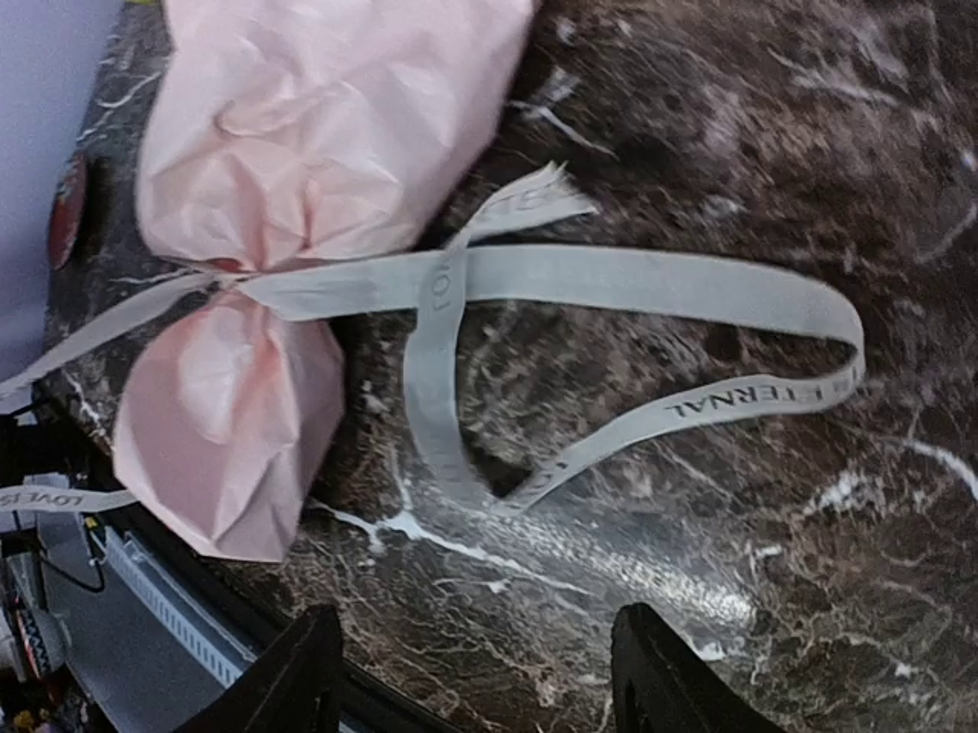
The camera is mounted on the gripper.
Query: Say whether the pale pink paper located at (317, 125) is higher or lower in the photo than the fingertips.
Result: higher
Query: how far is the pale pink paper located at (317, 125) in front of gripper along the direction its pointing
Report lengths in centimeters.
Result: 16.1 cm
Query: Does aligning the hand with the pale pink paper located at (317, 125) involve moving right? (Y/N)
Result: N
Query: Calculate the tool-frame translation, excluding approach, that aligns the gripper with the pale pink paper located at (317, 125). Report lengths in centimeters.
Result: 6.8 cm to the left; 9.4 cm up
